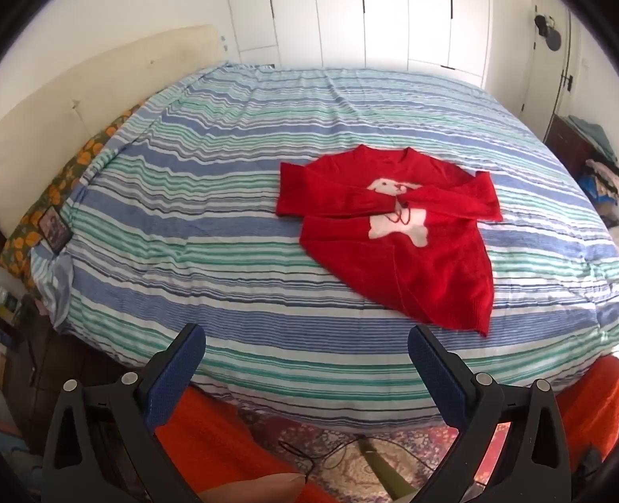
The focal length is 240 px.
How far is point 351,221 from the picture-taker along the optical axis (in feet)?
1.40

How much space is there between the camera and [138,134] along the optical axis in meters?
0.56

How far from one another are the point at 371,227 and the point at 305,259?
12.9 cm

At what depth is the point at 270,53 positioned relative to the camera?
5.599 ft

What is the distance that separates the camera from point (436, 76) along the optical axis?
3.683ft

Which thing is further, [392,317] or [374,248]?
[374,248]

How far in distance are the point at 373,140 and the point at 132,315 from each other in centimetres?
70.5

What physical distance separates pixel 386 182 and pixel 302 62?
6.681 feet

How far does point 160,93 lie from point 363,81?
96.8cm

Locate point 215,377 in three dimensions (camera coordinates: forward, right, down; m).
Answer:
(0.274, -0.123, 0.166)

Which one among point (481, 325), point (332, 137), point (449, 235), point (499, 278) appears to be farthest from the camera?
point (332, 137)

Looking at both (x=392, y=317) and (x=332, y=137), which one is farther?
(x=332, y=137)

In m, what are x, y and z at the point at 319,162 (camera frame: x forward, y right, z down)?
(0.558, 0.023, -0.213)

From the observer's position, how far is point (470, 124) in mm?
691

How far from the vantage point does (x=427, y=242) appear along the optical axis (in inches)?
15.42

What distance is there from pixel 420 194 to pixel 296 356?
1.295 ft

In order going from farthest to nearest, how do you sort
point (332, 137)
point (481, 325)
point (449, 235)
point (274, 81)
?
point (274, 81) > point (332, 137) > point (449, 235) > point (481, 325)

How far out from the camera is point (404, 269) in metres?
0.36

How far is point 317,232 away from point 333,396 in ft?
0.87

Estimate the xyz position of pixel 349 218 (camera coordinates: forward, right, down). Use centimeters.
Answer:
(44.8, 7.4, -6.2)

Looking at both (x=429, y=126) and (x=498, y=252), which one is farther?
(x=429, y=126)

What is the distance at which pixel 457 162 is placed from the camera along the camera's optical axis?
53.4 cm

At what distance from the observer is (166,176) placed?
0.55m
